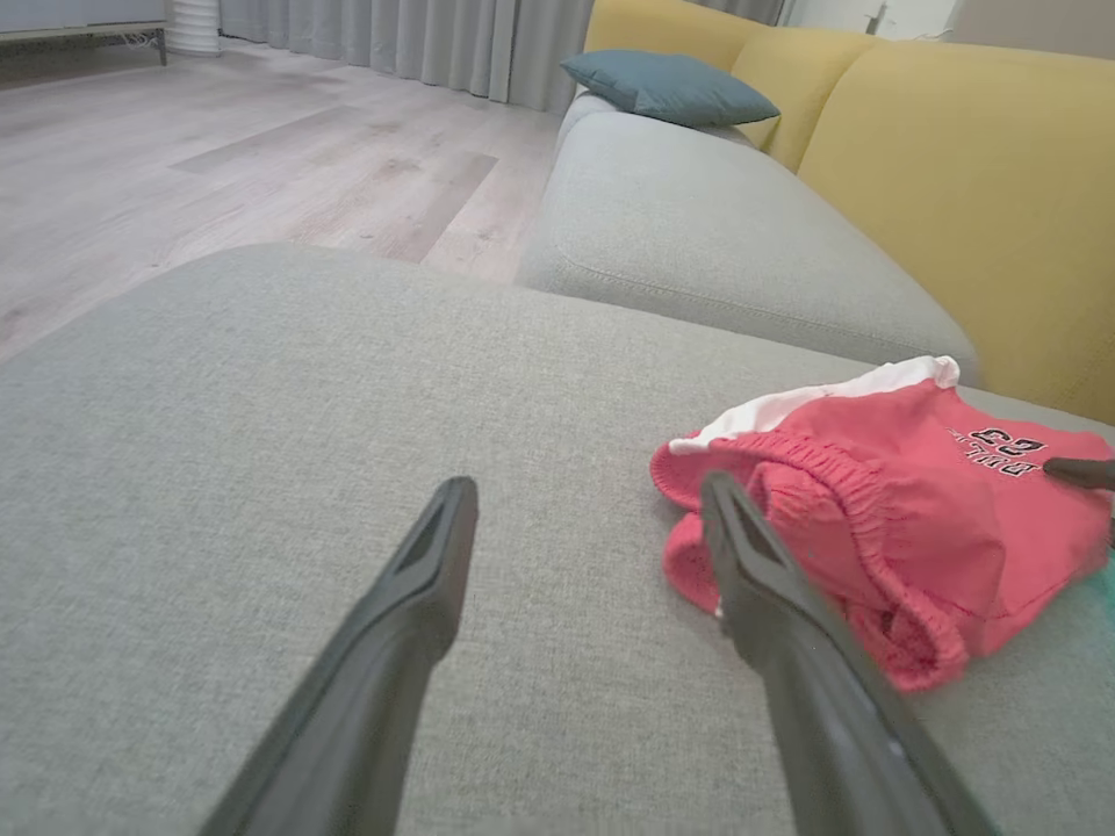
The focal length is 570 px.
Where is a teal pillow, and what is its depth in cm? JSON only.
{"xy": [670, 88], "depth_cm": 150.5}
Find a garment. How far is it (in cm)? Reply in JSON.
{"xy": [913, 506], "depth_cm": 19.4}
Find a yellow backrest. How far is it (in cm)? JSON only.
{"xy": [1088, 193], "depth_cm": 61.9}
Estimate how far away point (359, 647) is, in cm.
7.0
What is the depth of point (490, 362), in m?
0.324
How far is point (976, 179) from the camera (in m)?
0.811
